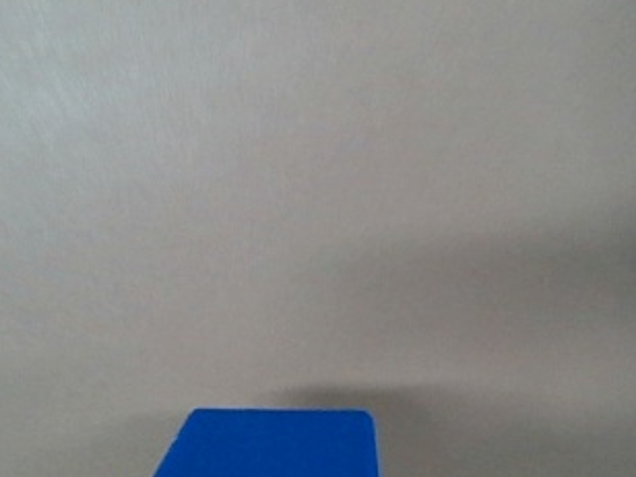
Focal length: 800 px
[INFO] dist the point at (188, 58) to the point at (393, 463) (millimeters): 133
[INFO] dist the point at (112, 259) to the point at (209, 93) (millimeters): 56
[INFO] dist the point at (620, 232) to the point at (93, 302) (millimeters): 155
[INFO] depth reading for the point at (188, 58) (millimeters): 230
